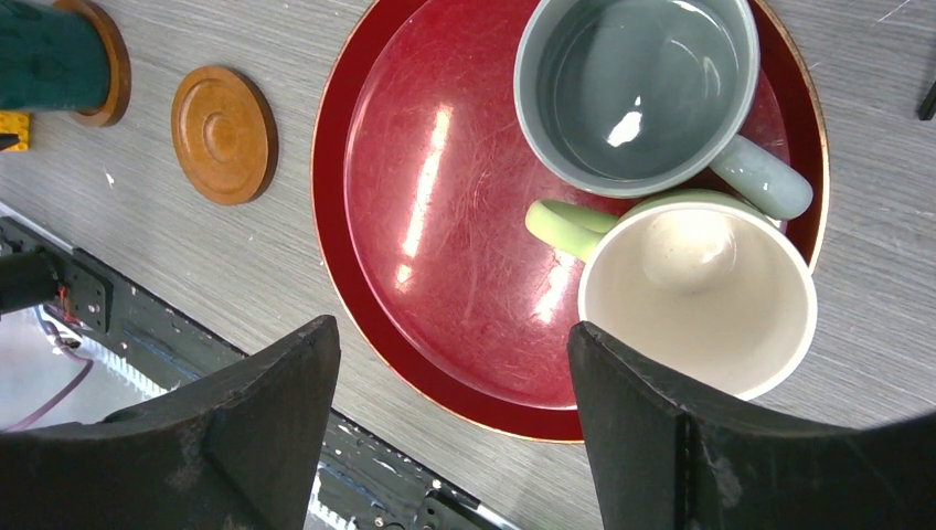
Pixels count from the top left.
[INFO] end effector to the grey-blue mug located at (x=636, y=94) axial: 15cm
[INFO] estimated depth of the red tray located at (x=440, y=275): 34cm
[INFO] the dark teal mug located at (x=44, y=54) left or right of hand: left
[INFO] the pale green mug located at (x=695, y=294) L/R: right
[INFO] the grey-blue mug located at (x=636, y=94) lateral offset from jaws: right by 10cm
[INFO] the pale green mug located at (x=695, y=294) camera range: 26cm
